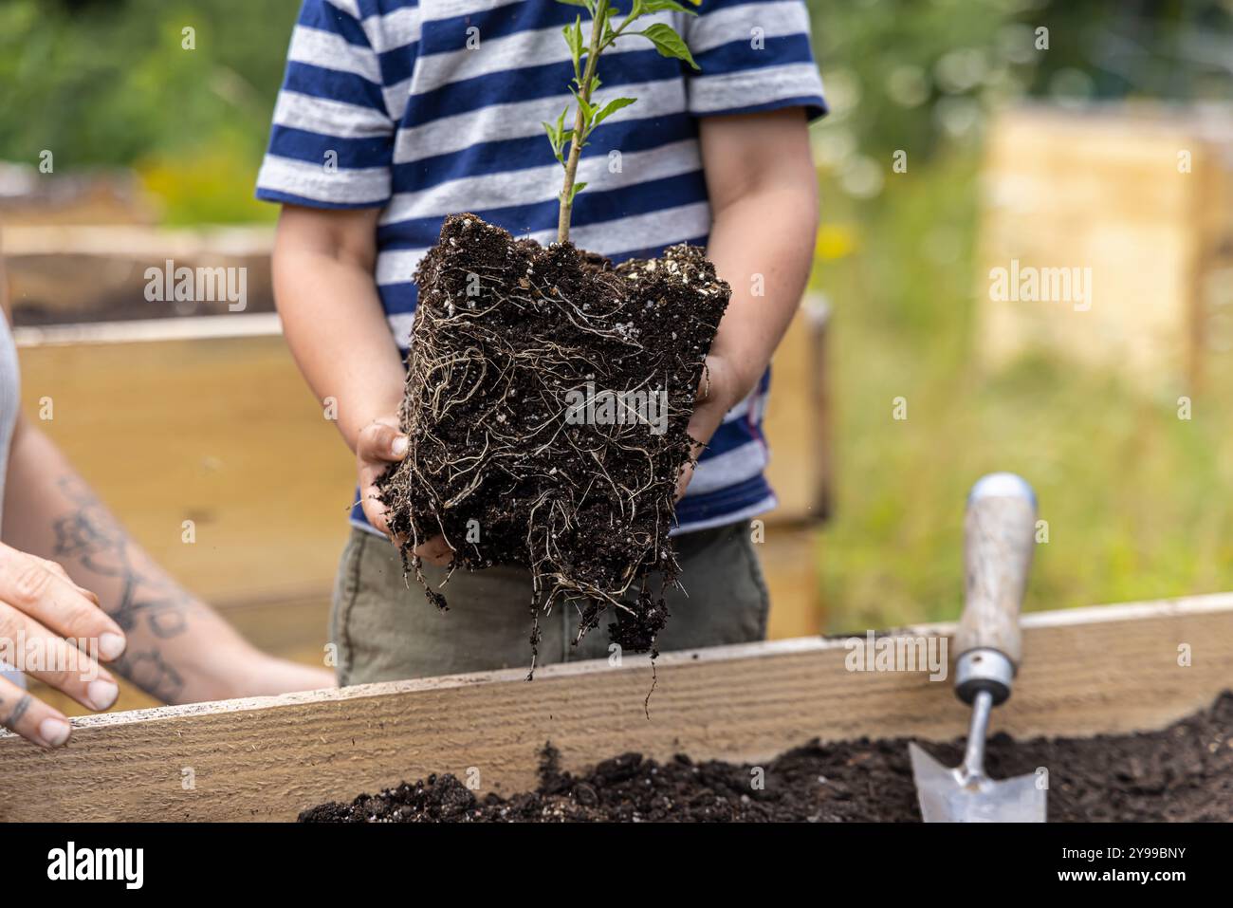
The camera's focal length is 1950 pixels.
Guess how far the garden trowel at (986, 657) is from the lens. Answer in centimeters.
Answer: 101.0 cm
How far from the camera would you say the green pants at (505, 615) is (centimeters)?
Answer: 105.2 cm
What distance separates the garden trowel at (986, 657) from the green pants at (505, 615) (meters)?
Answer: 0.257 m
